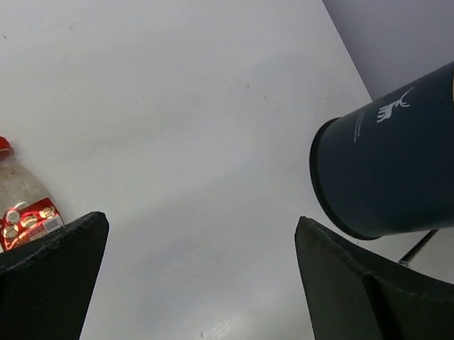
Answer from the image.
How far is the bottle at (22, 211) from me, looking through this camera (millimeters)? Reply in plain English. -> The depth is 344 mm.
Left/right offset of the bottle at (22, 211) with respect to the end effector (millimeters)? Reply in plain English. -> 184 mm to the left to line up with the bottle at (22, 211).
